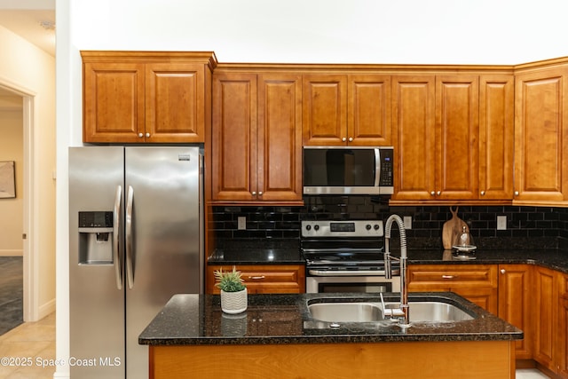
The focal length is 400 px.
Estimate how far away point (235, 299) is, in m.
1.698
